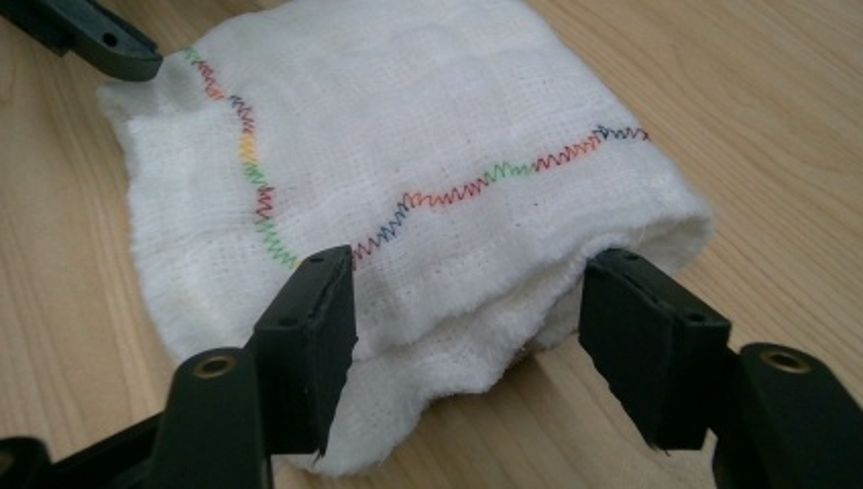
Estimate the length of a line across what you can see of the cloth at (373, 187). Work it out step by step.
Actual size ≈ 11.7 cm
Edge pixels: (158, 327), (575, 57)
Size in pixels = sqrt((575 - 158)^2 + (327 - 57)^2) = 497 px
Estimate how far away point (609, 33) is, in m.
0.19
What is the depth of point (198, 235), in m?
0.09
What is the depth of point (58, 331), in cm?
12.1
